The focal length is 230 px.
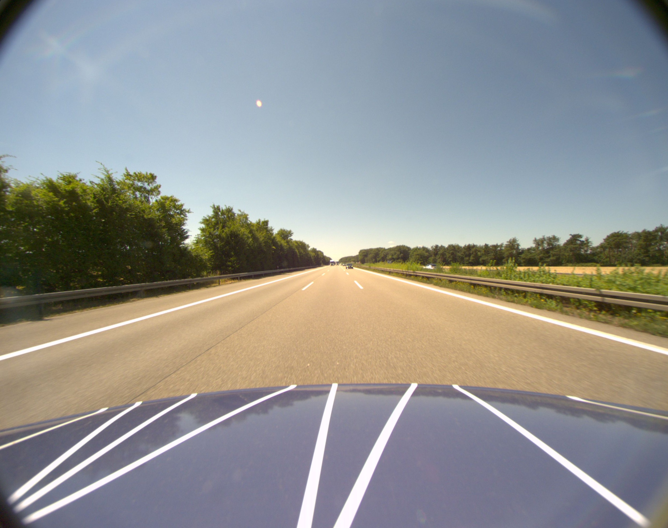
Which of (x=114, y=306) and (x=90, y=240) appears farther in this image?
(x=90, y=240)

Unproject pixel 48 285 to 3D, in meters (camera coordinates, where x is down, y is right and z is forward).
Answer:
(0.80, -11.95, 9.78)

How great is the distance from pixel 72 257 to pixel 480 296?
61.1 ft

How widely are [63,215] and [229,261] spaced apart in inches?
636

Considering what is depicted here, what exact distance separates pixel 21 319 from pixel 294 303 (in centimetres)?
957

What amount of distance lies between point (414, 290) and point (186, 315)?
10810mm

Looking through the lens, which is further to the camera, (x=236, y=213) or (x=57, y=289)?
(x=236, y=213)

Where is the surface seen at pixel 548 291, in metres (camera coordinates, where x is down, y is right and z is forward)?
(0.75, 6.48, 7.13)

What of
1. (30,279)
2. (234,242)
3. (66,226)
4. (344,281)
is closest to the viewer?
(30,279)

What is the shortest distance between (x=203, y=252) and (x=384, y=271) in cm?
2306

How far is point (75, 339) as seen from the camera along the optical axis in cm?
566

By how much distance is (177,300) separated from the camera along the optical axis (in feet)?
38.4

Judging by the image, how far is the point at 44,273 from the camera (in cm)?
990

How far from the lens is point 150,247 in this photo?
15.4 metres

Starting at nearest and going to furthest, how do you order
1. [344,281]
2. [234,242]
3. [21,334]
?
[21,334] → [344,281] → [234,242]

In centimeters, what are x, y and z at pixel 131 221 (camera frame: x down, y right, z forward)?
(-267, -1212, 1394)

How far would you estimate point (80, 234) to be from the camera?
36.2 ft

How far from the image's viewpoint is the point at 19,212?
9004mm

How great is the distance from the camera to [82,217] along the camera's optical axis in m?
11.2

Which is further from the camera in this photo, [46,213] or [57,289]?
[57,289]

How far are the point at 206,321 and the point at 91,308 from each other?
322 inches

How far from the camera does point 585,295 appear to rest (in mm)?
6071

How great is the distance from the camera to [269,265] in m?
38.4
